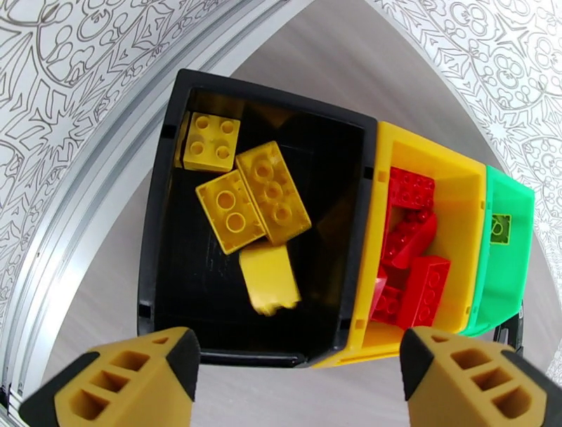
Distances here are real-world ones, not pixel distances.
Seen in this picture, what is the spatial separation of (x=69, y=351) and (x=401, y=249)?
0.971 ft

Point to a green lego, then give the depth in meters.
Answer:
(500,229), 0.256 meters

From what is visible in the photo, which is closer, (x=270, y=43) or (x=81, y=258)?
(x=81, y=258)

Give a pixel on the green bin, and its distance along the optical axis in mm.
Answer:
[516,239], 253 mm

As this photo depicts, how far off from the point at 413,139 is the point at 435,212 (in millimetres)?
99

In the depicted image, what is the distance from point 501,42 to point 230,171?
0.319 m

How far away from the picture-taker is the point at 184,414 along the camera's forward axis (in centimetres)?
7.4

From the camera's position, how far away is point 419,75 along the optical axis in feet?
0.939

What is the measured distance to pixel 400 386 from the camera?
278mm

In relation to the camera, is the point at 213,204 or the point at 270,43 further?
the point at 270,43

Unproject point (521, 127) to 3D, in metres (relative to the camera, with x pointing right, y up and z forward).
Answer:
(0.310, 0.111, 0.280)

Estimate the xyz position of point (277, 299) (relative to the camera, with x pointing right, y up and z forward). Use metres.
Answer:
(-0.007, -0.060, 0.194)

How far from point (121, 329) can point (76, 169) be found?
14.0 centimetres

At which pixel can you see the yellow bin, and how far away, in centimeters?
[372, 232], 16.6 centimeters

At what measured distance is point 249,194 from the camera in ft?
0.592

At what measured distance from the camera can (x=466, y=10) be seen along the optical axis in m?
0.211

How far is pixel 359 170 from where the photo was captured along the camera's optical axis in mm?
165

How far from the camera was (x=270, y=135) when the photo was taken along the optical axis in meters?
0.204

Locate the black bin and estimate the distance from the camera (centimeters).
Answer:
[161, 232], 13.3 centimeters

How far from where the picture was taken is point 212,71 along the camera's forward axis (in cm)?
21.8
